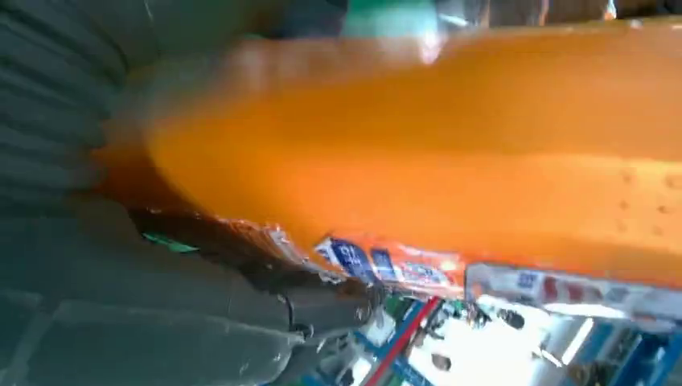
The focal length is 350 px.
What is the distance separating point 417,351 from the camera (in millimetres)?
4346

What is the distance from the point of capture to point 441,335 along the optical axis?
13.929 feet

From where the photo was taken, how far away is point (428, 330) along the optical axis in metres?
4.230

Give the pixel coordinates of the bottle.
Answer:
[450, 145]
